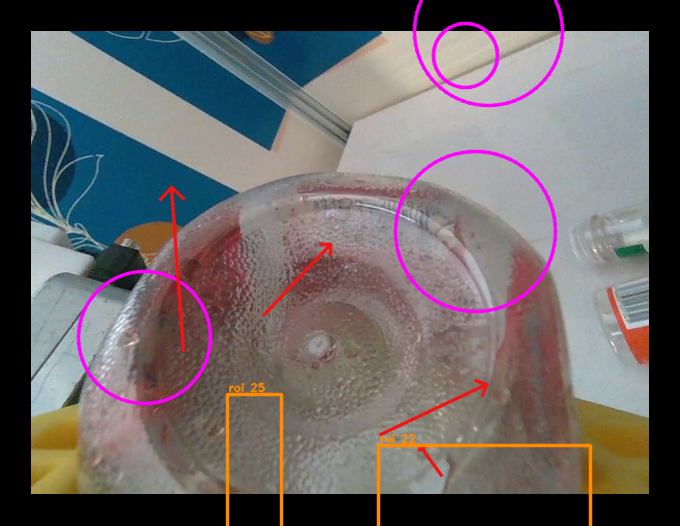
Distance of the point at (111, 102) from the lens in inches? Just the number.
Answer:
24.3
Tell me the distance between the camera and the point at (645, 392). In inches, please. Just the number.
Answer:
11.0
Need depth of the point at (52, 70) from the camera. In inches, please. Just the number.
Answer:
22.5
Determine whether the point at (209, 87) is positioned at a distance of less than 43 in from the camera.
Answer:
yes
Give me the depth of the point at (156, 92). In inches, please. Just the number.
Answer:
25.7
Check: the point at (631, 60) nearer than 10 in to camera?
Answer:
no
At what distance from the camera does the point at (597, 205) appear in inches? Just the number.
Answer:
14.1
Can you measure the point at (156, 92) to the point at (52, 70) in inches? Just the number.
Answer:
5.6
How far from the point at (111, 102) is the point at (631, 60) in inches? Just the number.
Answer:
28.0
